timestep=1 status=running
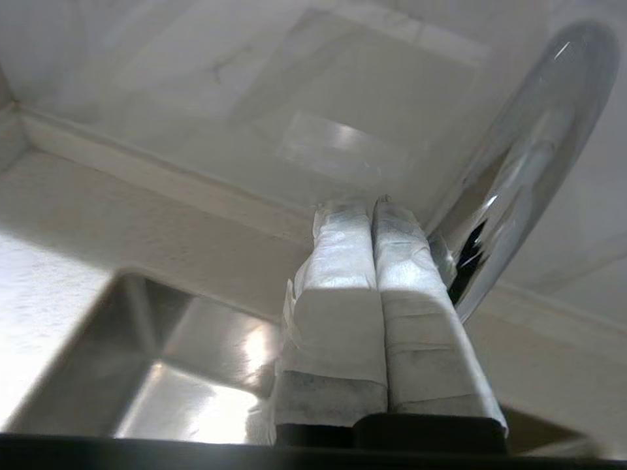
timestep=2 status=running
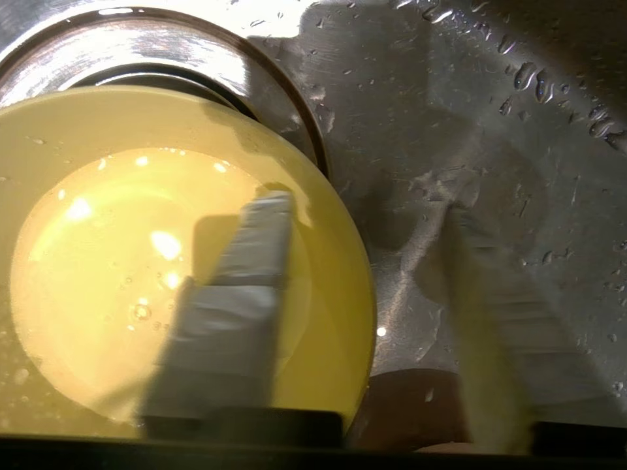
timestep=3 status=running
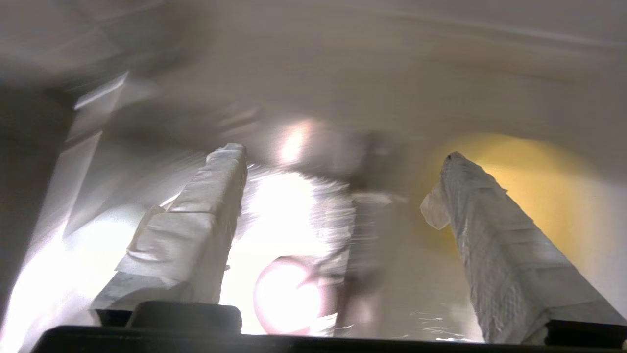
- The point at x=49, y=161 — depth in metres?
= 0.463
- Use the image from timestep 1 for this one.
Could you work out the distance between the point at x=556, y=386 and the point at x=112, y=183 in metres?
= 0.561
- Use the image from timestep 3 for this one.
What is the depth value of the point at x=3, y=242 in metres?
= 0.427
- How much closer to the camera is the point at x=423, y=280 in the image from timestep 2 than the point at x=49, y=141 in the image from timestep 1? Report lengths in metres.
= 0.339
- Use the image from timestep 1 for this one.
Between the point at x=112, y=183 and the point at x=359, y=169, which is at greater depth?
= point at x=112, y=183
